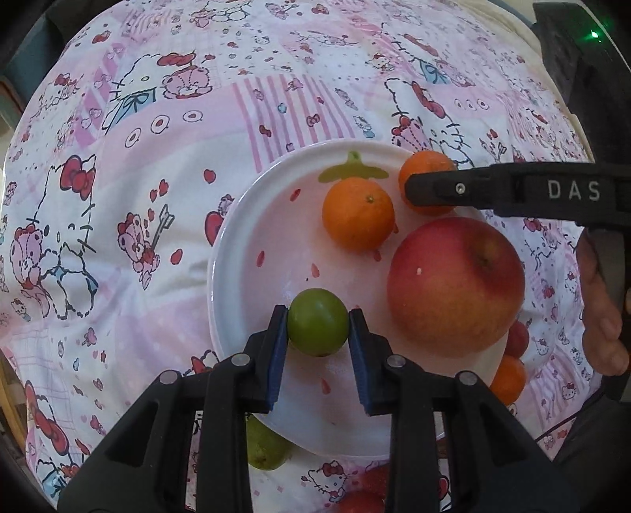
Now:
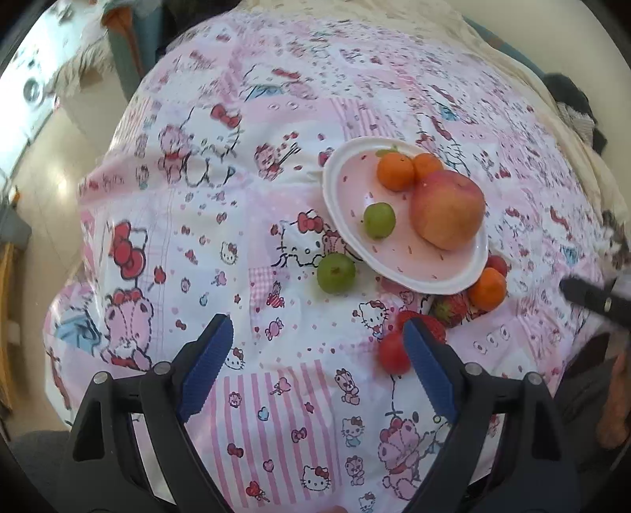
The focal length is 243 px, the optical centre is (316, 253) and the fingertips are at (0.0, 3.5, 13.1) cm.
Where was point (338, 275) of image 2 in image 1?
[266, 462]
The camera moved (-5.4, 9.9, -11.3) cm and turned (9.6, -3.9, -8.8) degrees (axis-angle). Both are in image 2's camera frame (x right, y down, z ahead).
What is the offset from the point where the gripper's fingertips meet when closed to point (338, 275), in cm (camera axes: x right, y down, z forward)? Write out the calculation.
Same point in image 1: (266, 462)
Lens distortion: too large to triangulate
Depth ≈ 18.5 cm
Right of the camera = (x − centre x) × depth / focal length = (338 − 316) × 18.5 / 243 = 1.7 cm
Down from the camera = (y − centre y) × depth / focal length = (275 − 253) × 18.5 / 243 = 1.7 cm
Offset = (right, down, depth) − fingertips = (1.7, 1.7, 18.5) − (0.0, 3.5, 13.1) = (1.7, -1.8, 5.4) cm
Would the fingertips close on that exact spot? no
